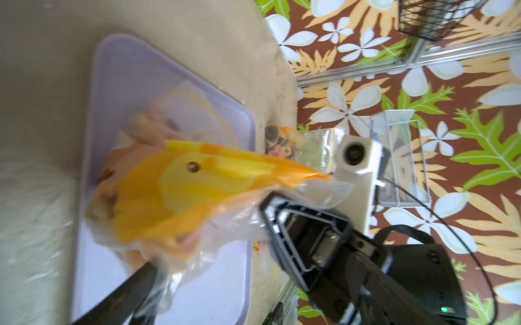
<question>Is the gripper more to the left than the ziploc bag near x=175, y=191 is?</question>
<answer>no</answer>
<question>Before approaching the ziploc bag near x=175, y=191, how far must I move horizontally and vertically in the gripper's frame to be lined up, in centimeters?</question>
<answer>4.9 centimeters to the left and 2.5 centimeters up</answer>
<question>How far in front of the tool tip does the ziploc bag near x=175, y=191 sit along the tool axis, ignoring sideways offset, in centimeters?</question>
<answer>2.6 centimeters</answer>
